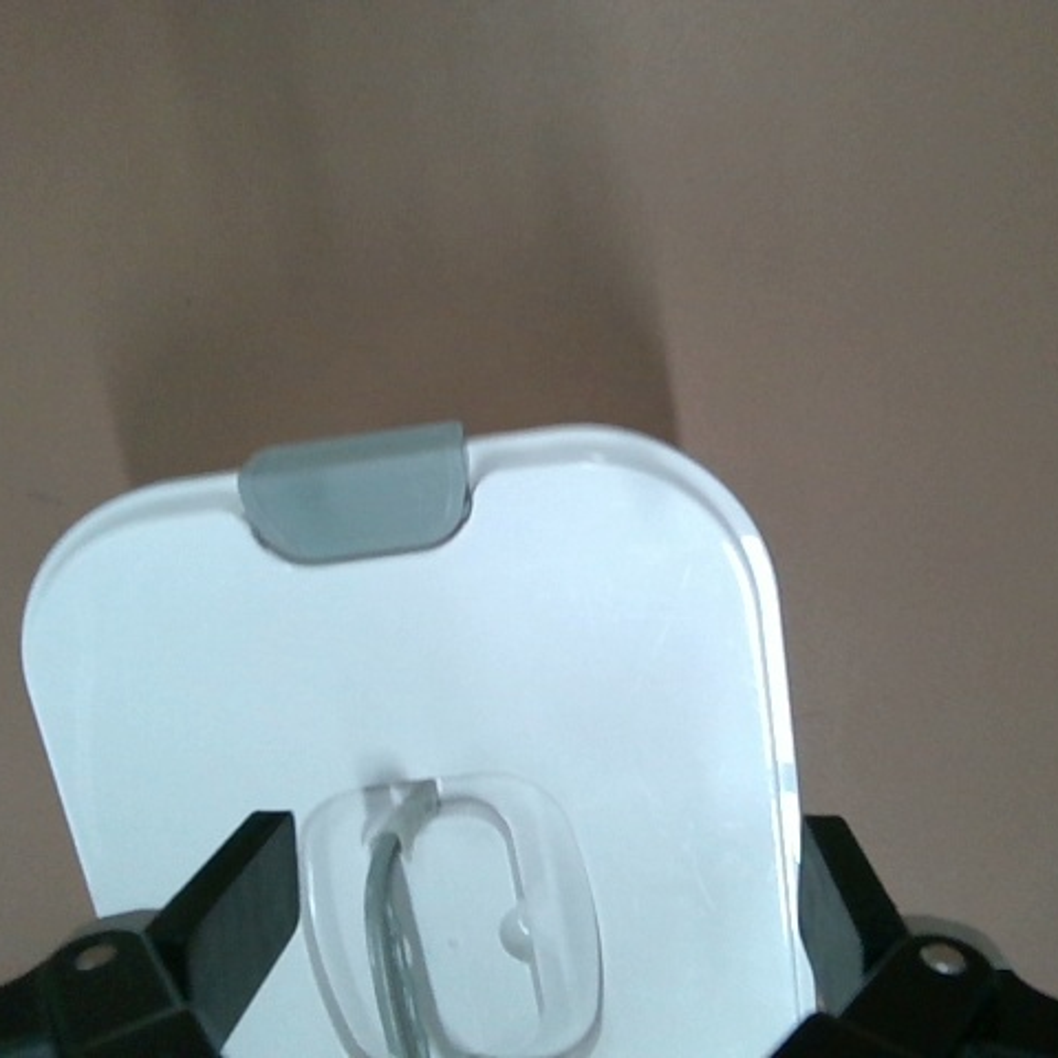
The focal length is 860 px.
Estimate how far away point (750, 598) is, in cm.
25.5
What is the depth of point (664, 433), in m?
0.391
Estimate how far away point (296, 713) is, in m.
0.265
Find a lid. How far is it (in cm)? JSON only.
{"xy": [510, 695], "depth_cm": 26.4}
